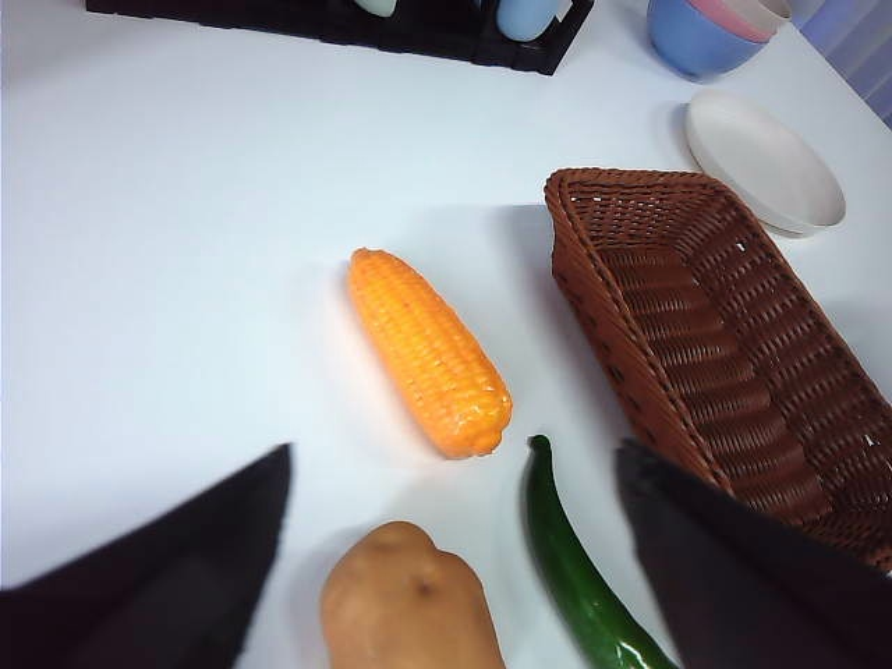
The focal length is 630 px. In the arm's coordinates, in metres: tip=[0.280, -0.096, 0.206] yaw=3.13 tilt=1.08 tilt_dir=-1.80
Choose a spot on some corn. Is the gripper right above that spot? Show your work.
Corn: at (453, 390)
Going straight down, the gripper lands at: (292, 661)
Gap right in the image ≈ 0.053 m
Gap up in the image ≈ 0.115 m
Image right, in the arm's axes = (cos(yaw), sin(yaw)) = (cos(3.13), sin(3.13)) = (-1.000, 0.012)
Image up, in the arm's axes = (-sin(yaw), cos(yaw)) = (-0.012, -1.000)
Move = gap right × image right + gap up × image up = 0.053 × (-1.000, 0.012) + 0.115 × (-0.012, -1.000) = (-0.054, -0.114) m
Target = tip + move = (0.280, -0.096) + (-0.054, -0.114) = (0.226, -0.210) m
Length of the move = √((-0.054)² + (-0.114)²) = 0.126 m
Lined up (within 0.02 m)? 0.126 ≥ 0.02, so no
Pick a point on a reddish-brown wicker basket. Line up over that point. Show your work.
Reddish-brown wicker basket: at (732, 372)
Going straight down, the gripper lands at: (292, 661)
Gap right in the image ≈ 0.274 m
Gap up in the image ≈ 0.198 m
Image right, in the arm's axes = (cos(yaw), sin(yaw)) = (cos(3.13), sin(3.13)) = (-1.000, 0.012)
Image up, in the arm's axes = (-sin(yaw), cos(yaw)) = (-0.012, -1.000)
Move = gap right × image right + gap up × image up = 0.274 × (-1.000, 0.012) + 0.198 × (-0.012, -1.000) = (-0.276, -0.195) m
Target = tip + move = (0.280, -0.096) + (-0.276, -0.195) = (0.004, -0.291) m
Length of the move = √((-0.276)² + (-0.195)²) = 0.338 m
Lined up before the move (within 0.02 m)? 0.338 ≥ 0.02, so no
